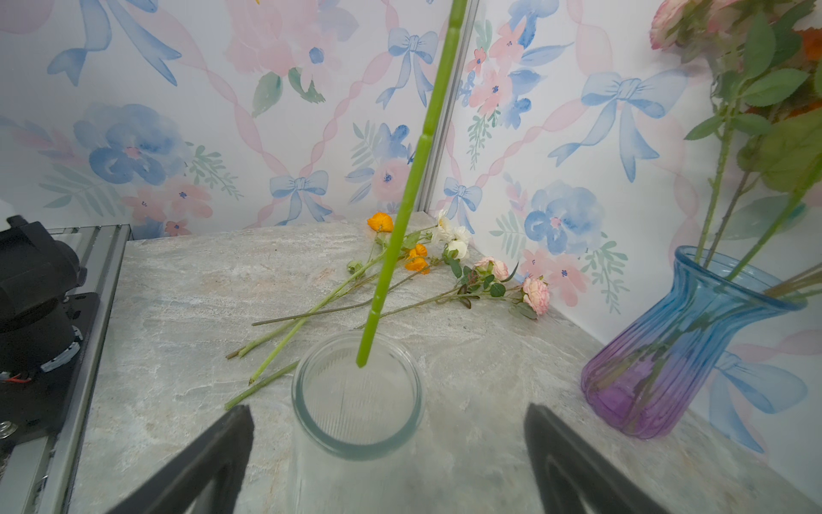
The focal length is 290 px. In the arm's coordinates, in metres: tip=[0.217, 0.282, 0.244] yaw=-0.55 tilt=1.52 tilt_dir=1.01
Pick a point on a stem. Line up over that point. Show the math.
Stem: pixel (261, 384)
Spot straight below the gripper: below the image
Offset right in the image ≈ -0.111 m
Offset up in the image ≈ 0.177 m
Image right, in the arm's axes = (cos(yaw), sin(yaw)) = (cos(-0.55), sin(-0.55)) = (0.853, -0.523)
Image up, in the arm's axes = (-sin(yaw), cos(yaw)) = (0.523, 0.853)
Move = offset right × image right + offset up × image up = -0.111 × (0.853, -0.523) + 0.177 × (0.523, 0.853) = (-0.002, 0.209) m
Goal = tip + move = (0.217, 0.282) + (-0.002, 0.209) = (0.215, 0.491) m
Length of the move = √((-0.002)² + 0.209²) = 0.209 m
Lined up to begin with (within 0.02 m)? 0.209 ≥ 0.02, so no
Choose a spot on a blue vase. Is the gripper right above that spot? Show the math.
Blue vase: pixel (643, 379)
Spot straight below the gripper: below the image
Offset right in the image ≈ 0.359 m
Offset up in the image ≈ 0.181 m
Image right, in the arm's axes = (cos(yaw), sin(yaw)) = (cos(-0.55), sin(-0.55)) = (0.853, -0.523)
Image up, in the arm's axes = (-sin(yaw), cos(yaw)) = (0.523, 0.853)
Move = offset right × image right + offset up × image up = 0.359 × (0.853, -0.523) + 0.181 × (0.523, 0.853) = (0.401, -0.033) m
Goal = tip + move = (0.217, 0.282) + (0.401, -0.033) = (0.618, 0.249) m
Length of the move = √(0.401² + (-0.033)²) = 0.402 m
Lined up (within 0.02 m)? 0.402 ≥ 0.02, so no
